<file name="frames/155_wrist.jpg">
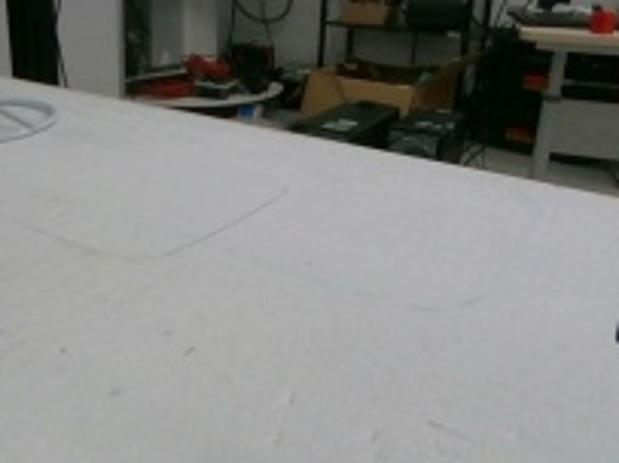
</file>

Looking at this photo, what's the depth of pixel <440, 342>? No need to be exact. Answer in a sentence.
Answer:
The depth is 25 cm.
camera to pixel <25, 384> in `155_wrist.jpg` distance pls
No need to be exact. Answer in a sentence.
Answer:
I'd estimate 21 cm.
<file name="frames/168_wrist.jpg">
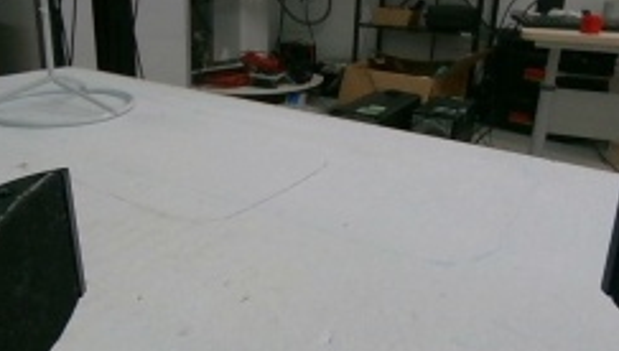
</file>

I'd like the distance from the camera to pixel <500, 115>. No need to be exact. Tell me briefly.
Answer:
Around 280 cm.
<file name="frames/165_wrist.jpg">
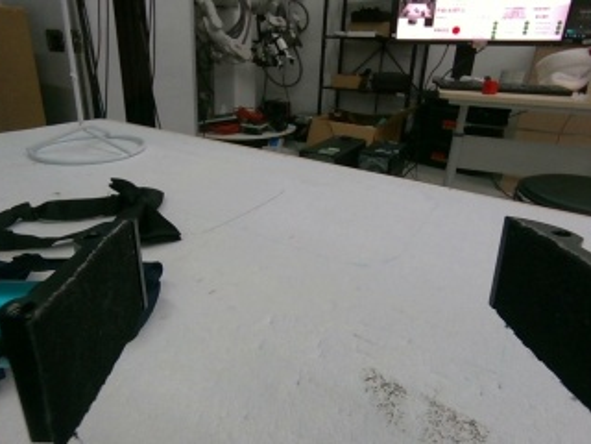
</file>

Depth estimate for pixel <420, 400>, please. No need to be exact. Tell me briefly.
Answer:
Depth: 17 cm.
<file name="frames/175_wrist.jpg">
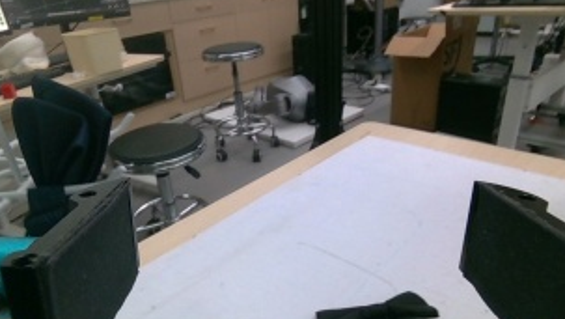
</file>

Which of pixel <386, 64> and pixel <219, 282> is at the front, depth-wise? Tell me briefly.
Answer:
Looks like pixel <219, 282>.
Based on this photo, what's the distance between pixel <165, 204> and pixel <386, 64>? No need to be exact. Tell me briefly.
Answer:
About 275 cm, straight-line.
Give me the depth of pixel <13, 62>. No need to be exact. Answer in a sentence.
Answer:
It's roughly 149 cm from the lens.
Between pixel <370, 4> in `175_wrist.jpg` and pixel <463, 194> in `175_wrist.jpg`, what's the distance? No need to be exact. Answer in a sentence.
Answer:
My estimate is 335 cm.
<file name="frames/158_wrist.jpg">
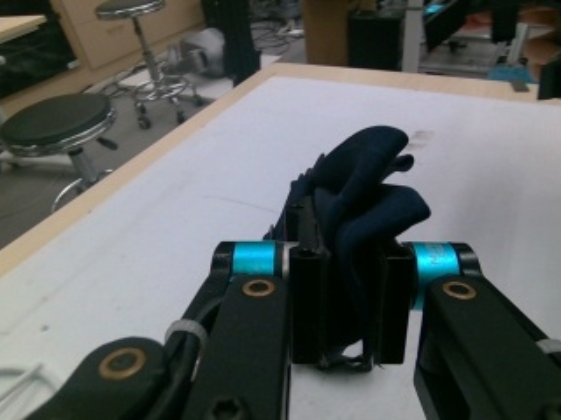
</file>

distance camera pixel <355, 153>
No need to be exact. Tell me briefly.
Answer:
10 cm.
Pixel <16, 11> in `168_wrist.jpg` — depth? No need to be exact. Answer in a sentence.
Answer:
I'd estimate 213 cm.
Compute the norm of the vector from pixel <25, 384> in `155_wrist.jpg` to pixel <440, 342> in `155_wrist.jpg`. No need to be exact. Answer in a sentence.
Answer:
That's roughly 15 cm.
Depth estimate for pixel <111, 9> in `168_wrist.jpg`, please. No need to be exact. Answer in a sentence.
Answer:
It's 132 cm away.
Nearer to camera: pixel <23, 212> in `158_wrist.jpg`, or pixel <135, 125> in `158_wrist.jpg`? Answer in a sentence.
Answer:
Pixel <23, 212> in `158_wrist.jpg` is closer to the camera.
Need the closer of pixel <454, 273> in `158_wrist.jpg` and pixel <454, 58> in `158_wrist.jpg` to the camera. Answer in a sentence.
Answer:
Pixel <454, 273> in `158_wrist.jpg` sits closer.
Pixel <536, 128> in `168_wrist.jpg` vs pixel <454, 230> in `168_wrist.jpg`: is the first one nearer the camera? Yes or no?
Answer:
No
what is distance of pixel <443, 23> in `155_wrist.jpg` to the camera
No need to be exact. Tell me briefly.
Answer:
290 cm.
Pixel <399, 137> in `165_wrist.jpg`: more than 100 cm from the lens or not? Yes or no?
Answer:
Yes
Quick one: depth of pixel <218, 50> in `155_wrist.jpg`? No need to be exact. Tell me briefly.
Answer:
331 cm or so.
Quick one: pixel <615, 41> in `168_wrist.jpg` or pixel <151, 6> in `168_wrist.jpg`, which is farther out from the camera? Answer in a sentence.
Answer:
Pixel <151, 6> in `168_wrist.jpg` is the farther one.
